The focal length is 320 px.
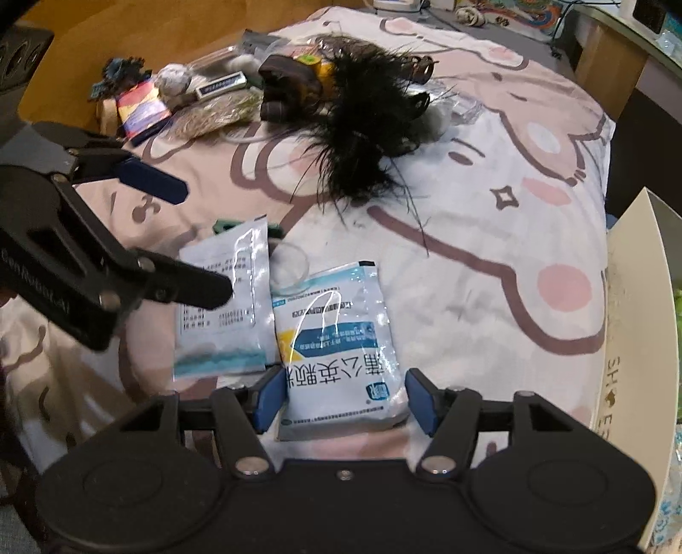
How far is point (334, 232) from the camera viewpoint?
0.706 ft

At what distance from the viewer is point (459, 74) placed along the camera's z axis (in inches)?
14.05

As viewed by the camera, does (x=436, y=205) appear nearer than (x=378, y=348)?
No

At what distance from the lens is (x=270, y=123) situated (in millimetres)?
287

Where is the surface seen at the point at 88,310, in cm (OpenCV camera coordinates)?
(-7.6, 0.4, 6.9)

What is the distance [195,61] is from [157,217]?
0.237m

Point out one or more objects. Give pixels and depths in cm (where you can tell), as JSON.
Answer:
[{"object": "clear round dish", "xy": [290, 272]}, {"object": "cream box", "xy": [630, 298]}, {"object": "bed cover", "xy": [489, 255], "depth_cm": 20.5}, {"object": "black feather tuft", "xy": [362, 144], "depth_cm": 20.8}, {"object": "blue-and-white medicine sachet", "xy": [341, 341], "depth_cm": 16.4}]

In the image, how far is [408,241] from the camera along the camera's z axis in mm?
211

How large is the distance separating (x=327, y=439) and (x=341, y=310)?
0.229 feet

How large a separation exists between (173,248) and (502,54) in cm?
59.9

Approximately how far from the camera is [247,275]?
0.614 ft

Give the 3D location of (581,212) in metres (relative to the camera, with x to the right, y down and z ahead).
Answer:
(0.214, -0.076, 0.225)

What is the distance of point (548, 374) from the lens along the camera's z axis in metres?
0.161

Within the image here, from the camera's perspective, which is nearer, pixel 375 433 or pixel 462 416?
pixel 462 416

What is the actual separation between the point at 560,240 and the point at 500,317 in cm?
9.9

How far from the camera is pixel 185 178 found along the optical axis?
0.817 feet

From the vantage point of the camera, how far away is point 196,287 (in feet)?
0.405

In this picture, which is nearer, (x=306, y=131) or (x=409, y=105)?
(x=409, y=105)
